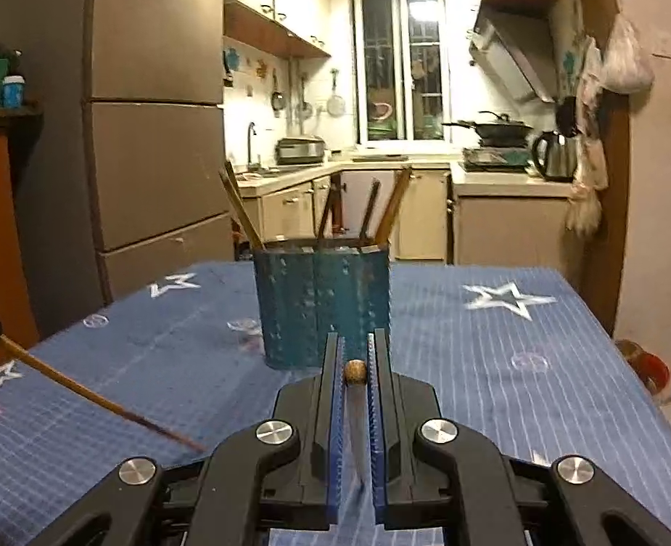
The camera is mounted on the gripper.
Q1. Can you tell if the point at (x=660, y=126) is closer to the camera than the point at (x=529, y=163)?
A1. Yes

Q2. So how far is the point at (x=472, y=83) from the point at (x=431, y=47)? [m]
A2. ~0.48 meters

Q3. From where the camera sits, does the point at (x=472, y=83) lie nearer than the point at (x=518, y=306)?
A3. No

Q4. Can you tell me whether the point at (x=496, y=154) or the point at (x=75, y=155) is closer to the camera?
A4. The point at (x=75, y=155)

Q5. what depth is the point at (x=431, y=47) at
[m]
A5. ~3.26 meters

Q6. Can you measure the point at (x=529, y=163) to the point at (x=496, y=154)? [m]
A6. ~0.17 meters

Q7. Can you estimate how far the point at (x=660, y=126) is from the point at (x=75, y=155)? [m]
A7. ~1.69 meters

